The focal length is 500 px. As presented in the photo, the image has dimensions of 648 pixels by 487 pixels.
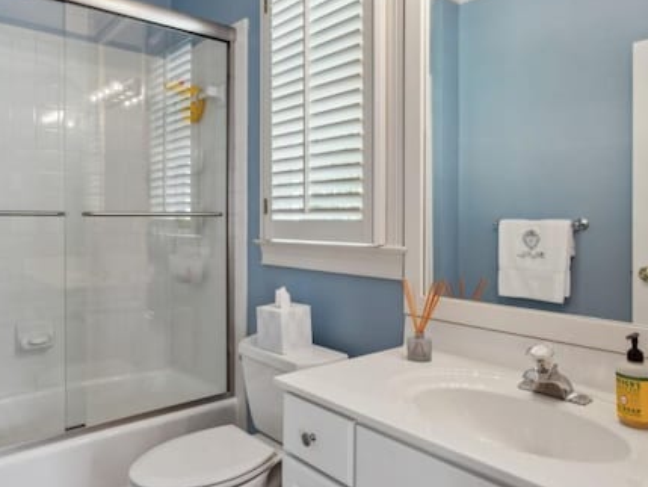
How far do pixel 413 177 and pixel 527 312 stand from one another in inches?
19.5

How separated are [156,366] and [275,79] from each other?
4.74ft

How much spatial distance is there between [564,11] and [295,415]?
115 cm

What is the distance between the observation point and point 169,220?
7.76 feet

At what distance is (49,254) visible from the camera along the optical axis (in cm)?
222

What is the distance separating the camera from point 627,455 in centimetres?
92

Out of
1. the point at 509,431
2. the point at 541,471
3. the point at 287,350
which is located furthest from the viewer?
the point at 287,350

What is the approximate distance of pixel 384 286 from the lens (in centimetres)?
167

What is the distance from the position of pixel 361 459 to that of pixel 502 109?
949mm

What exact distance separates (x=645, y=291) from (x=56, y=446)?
1.89 meters

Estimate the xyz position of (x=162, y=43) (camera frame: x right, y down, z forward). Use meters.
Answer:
(-0.74, -0.91, 2.22)

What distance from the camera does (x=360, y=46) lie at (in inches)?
64.9

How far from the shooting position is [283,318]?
1.75 metres

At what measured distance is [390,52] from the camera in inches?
62.4

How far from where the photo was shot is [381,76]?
159 centimetres

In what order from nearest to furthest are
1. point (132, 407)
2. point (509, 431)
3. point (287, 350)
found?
1. point (509, 431)
2. point (287, 350)
3. point (132, 407)

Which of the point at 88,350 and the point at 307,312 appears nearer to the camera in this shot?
the point at 307,312

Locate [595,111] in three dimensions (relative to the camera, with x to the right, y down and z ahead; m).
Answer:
(0.61, -0.30, 1.20)

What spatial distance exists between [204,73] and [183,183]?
0.53 meters

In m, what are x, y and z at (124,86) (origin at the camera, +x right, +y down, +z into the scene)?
(-0.96, -0.75, 2.33)

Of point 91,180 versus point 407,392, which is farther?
point 91,180

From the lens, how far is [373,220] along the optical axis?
1632mm

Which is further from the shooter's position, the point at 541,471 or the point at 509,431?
the point at 509,431
